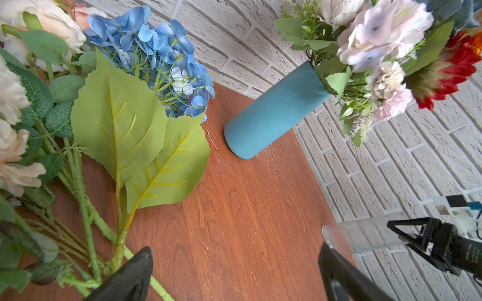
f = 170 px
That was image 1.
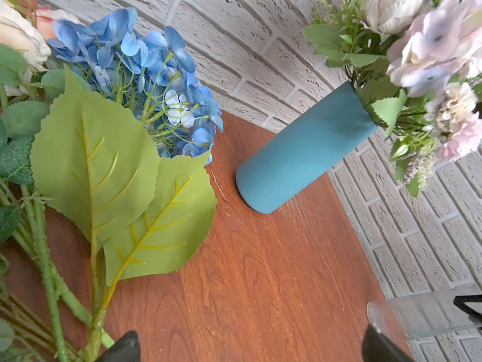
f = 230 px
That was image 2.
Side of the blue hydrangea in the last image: left.
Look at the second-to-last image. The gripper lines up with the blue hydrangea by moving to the left.
